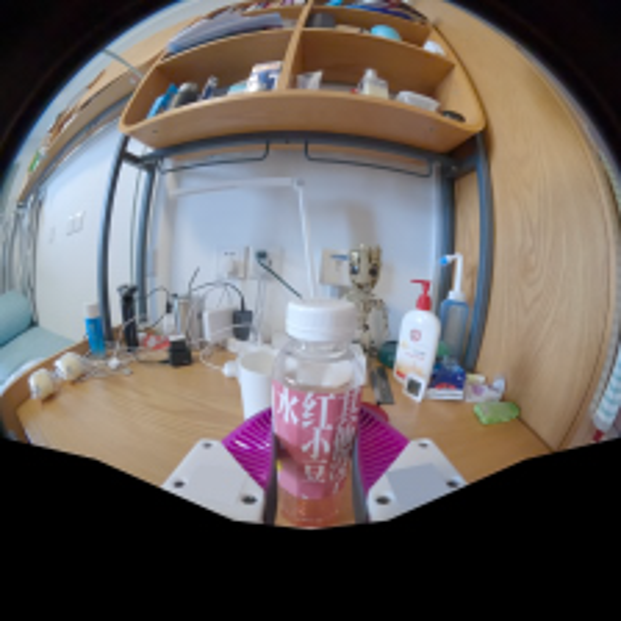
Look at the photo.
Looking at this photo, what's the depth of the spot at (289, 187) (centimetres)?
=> 56.1 centimetres
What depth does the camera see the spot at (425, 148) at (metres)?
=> 0.412 metres
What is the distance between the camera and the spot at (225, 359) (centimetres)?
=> 49.0 centimetres
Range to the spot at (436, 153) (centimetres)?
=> 41.3 centimetres
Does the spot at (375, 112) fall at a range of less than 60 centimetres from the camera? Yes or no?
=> yes
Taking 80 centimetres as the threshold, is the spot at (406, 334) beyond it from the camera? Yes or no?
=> no
